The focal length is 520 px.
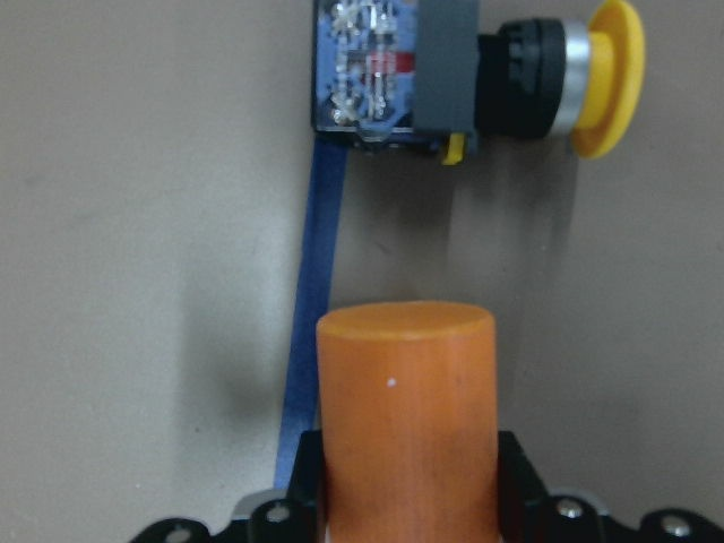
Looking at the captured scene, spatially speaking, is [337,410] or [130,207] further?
[130,207]

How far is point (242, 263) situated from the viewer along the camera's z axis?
0.158 meters

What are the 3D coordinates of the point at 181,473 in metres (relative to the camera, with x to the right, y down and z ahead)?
(-0.057, 0.062, 0.163)

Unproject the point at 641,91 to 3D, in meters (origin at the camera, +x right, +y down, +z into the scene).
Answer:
(0.083, -0.055, 0.157)

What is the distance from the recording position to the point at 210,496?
16.4 cm

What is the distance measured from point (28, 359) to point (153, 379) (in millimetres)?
37

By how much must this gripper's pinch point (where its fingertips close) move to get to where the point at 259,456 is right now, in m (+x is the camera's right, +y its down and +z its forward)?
(-0.045, 0.000, 0.003)

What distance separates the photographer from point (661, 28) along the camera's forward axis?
15.6 centimetres

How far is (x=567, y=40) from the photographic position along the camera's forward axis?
0.123 metres

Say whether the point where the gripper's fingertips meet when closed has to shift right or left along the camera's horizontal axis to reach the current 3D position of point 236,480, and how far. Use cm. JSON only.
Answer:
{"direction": "left", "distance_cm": 5.3}

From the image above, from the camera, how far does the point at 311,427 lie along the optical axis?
16.3 centimetres

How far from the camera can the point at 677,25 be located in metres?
0.156

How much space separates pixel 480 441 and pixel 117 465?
4.44 inches

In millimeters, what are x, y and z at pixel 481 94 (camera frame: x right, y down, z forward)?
(29, -44, 129)

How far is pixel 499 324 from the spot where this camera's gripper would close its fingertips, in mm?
51

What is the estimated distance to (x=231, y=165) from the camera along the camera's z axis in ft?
0.507

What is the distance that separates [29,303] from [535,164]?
157mm

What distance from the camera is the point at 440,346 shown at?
0.116 meters

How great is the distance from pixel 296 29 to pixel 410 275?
0.259 ft

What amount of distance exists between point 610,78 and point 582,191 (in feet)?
0.136

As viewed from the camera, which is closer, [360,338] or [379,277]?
[360,338]

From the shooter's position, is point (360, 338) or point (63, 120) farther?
point (63, 120)

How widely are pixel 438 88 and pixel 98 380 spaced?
129 mm

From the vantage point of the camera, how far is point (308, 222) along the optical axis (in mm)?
157
